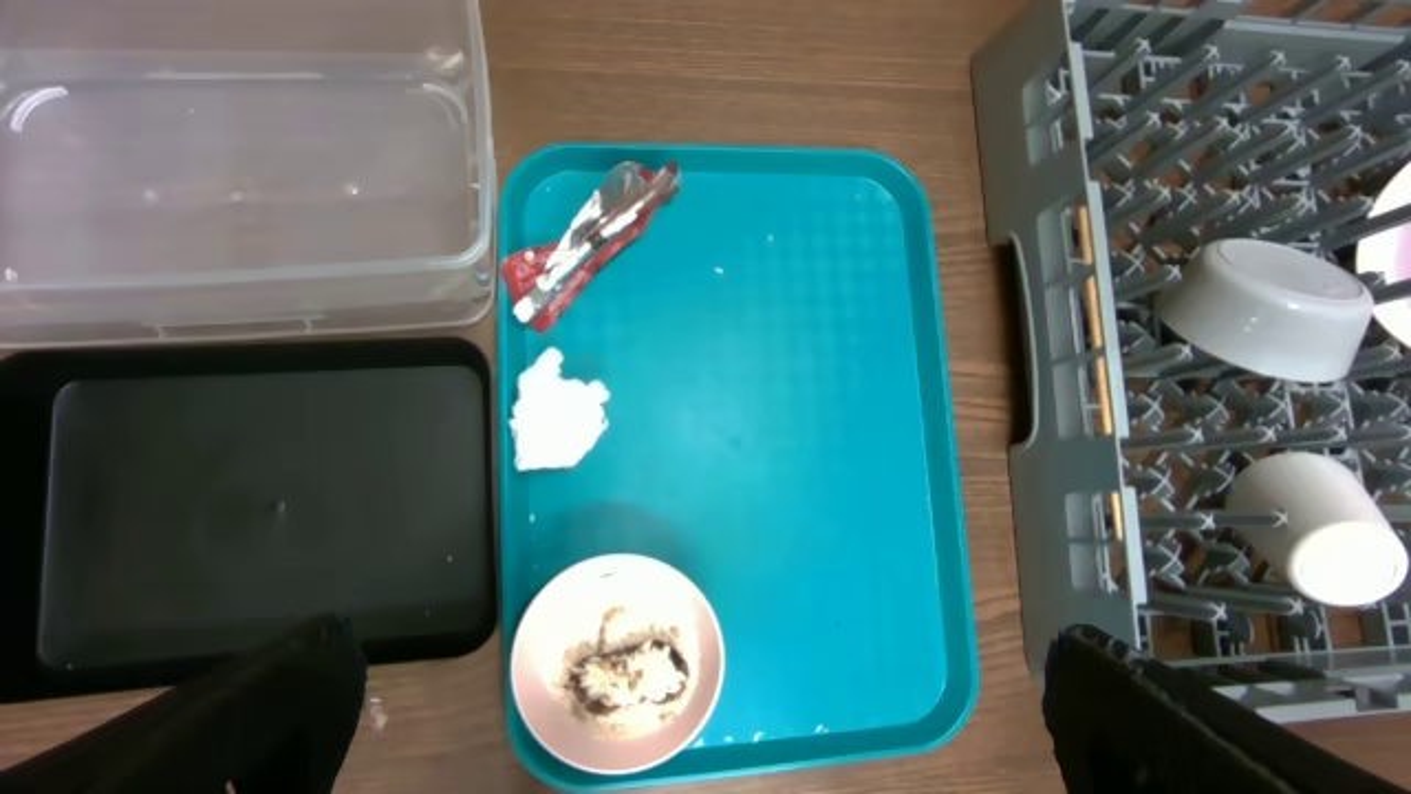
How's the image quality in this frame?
Well lit, slightly soft

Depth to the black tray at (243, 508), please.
Relative to the camera, the black tray at (243, 508) sits at a depth of 428 mm.

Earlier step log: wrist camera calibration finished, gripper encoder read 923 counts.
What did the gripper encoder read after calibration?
The gripper encoder read 923 counts.

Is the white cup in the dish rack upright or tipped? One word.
Tipped

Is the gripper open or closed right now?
The gripper is open, with its two fingers wide apart.

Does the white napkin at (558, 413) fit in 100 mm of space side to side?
yes

